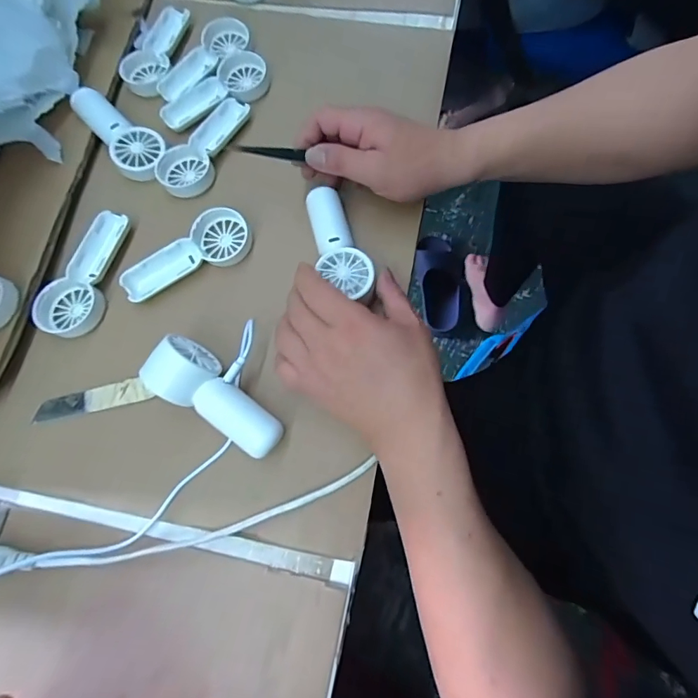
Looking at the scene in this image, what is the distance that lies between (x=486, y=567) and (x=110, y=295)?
1.160ft

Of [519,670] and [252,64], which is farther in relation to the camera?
[252,64]

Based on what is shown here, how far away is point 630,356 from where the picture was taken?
27.0 centimetres

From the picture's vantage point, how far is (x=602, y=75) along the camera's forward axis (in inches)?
11.87

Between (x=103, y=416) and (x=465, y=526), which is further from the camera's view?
(x=103, y=416)

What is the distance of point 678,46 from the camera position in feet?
0.907

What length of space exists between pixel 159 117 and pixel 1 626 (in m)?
0.419

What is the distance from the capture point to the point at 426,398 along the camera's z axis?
0.286m

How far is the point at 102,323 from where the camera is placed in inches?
15.01

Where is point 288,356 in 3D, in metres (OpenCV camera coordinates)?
(-0.041, 0.003, 0.321)

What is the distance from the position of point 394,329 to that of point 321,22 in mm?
375

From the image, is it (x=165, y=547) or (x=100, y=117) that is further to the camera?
(x=100, y=117)

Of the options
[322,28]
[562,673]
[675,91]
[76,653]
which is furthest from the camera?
[322,28]

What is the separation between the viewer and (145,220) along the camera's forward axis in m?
0.398

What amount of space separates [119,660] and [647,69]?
55.3 centimetres

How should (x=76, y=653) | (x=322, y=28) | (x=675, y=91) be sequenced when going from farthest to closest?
(x=322, y=28) > (x=76, y=653) > (x=675, y=91)

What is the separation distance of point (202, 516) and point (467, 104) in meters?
1.041

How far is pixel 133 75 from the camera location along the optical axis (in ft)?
1.437

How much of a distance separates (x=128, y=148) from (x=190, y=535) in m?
0.331

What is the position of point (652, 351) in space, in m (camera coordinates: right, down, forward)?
(0.188, 0.000, 0.256)

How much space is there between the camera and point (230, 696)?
12.24 inches

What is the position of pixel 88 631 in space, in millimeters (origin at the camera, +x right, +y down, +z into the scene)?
(-169, 184, 328)

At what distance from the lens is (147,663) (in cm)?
32.0
